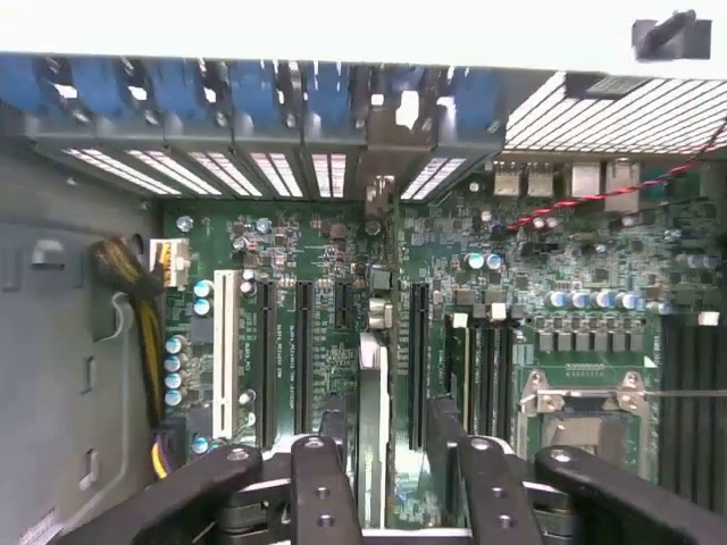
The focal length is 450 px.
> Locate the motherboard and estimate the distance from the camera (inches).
(568, 261), 9.8 in
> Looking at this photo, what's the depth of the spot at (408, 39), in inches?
Somewhere near 3.7 in.
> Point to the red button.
This photo doesn't show any red button.
